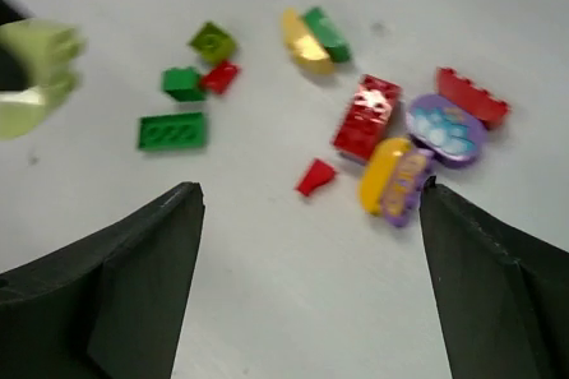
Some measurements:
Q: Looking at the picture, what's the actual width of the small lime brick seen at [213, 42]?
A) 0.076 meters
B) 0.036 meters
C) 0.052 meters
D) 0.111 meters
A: B
